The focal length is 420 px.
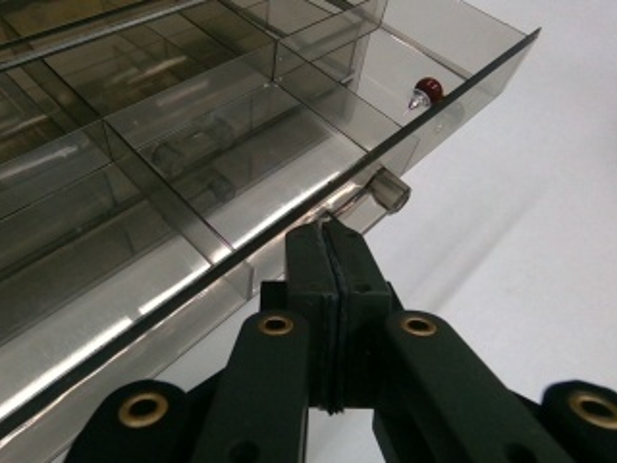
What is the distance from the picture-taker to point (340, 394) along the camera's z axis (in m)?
0.082

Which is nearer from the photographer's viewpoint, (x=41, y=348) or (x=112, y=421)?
(x=112, y=421)

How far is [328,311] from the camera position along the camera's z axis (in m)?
0.080

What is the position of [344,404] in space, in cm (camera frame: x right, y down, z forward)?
(0.7, 3.4, 8.2)

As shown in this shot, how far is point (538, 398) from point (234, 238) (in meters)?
0.150

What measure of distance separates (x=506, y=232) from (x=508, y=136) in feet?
0.283

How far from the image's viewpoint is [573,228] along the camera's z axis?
0.791 ft

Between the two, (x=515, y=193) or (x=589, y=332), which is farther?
(x=515, y=193)

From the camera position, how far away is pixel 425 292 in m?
0.203

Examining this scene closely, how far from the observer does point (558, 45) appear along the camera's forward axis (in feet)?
1.215

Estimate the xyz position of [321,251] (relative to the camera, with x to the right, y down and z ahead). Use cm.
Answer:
(0.3, 0.5, 9.6)

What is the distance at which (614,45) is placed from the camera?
38.0 cm

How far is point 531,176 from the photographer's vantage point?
0.263m

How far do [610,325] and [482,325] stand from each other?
0.063 meters

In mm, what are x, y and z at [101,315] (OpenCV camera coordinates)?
(-89, 36, 174)

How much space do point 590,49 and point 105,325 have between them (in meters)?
0.431

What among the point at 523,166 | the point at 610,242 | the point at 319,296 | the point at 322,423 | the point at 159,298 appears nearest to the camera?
the point at 319,296

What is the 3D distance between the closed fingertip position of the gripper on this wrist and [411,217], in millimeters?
130

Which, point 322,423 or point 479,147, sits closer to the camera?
point 322,423

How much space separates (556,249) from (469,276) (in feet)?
0.184

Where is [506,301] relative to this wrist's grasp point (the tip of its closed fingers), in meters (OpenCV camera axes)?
(0.092, 0.026, 0.092)

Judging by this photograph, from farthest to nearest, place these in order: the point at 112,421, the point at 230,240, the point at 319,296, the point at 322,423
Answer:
the point at 230,240, the point at 322,423, the point at 319,296, the point at 112,421

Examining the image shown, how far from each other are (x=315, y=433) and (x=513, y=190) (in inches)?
7.18

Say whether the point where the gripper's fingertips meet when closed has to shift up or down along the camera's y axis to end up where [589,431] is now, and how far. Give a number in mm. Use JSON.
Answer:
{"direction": "down", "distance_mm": 17}

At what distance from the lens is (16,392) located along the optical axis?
153 mm

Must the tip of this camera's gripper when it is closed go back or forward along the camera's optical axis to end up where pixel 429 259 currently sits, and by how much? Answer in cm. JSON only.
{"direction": "forward", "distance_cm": 10.2}

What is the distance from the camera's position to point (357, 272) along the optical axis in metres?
0.086
